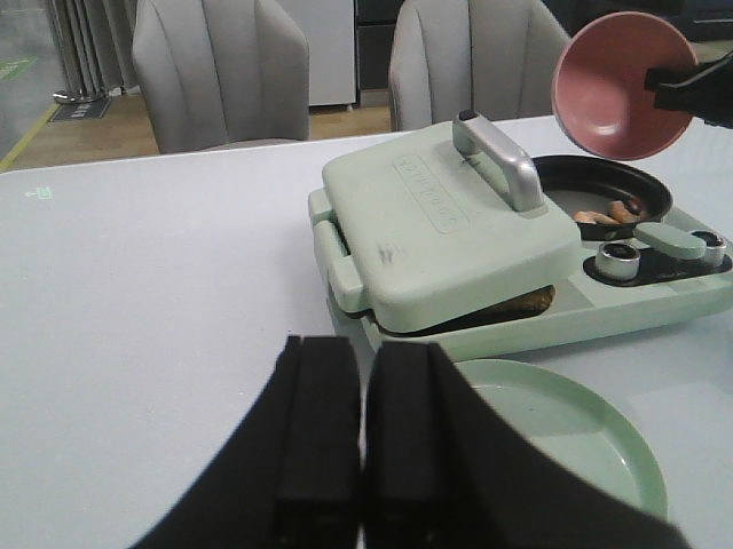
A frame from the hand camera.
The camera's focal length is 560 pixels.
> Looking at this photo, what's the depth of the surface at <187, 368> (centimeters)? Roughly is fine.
48 centimeters or so.
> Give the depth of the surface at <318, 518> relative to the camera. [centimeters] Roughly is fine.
About 7 centimeters.
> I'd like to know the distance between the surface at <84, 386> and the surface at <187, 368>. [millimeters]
About 81 millimeters, straight-line.
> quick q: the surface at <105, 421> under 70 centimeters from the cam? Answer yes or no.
yes
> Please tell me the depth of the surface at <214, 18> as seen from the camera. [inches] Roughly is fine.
Around 63 inches.
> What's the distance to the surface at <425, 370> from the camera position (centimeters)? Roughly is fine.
Somewhere near 10 centimeters.
